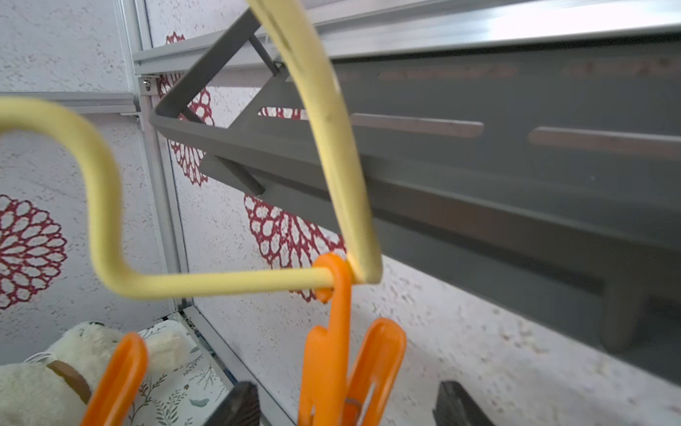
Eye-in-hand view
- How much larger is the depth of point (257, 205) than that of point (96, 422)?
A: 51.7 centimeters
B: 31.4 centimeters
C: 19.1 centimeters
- B: 31.4 centimeters
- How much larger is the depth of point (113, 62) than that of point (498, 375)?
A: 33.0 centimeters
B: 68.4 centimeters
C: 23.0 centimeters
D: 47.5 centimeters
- A: 33.0 centimeters
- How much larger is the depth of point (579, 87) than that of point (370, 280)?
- 2.3 centimeters.
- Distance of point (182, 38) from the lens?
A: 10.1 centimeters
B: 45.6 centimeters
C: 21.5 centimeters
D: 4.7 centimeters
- B: 45.6 centimeters
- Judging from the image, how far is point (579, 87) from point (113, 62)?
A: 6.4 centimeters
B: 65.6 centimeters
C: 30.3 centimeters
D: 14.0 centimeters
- B: 65.6 centimeters
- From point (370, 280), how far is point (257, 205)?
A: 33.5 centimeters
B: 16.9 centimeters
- A: 33.5 centimeters
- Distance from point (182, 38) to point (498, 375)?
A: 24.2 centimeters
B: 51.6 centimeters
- B: 51.6 centimeters
